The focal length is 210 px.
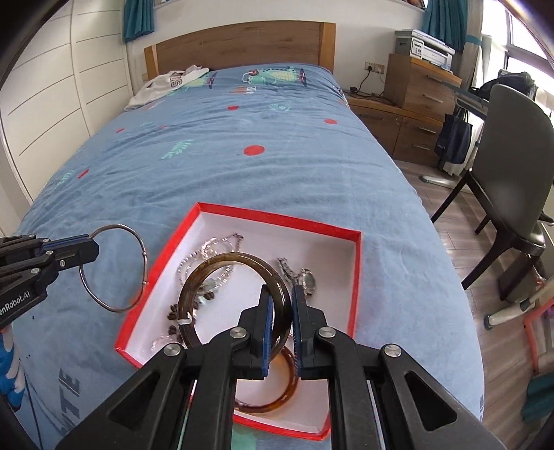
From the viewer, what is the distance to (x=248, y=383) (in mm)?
157

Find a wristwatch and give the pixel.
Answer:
[306,280]

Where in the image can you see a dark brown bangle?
(193, 284)

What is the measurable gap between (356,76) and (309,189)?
163.7 cm

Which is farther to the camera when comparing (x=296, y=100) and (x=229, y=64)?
(x=229, y=64)

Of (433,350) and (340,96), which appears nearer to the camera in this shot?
(433,350)

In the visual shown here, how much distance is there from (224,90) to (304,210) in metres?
1.014

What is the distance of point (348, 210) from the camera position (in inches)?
11.53

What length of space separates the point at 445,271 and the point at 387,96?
1694 millimetres

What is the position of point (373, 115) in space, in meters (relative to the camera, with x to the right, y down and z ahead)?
(0.629, -0.831, 1.203)

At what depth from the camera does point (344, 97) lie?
1052 mm

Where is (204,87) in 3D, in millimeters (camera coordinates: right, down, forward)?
(-464, -894, 993)

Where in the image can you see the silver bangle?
[143, 249]

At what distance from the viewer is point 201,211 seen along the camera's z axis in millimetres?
264

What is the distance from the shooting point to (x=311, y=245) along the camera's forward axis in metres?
0.251

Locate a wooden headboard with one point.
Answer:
(242, 45)

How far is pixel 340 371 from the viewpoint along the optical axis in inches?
2.16

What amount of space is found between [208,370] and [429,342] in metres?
0.226

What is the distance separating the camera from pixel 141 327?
0.176m

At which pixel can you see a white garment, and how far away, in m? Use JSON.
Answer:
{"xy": [166, 85], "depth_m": 0.981}

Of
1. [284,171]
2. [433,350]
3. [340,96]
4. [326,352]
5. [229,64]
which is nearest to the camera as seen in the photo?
[326,352]

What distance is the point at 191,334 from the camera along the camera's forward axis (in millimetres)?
115
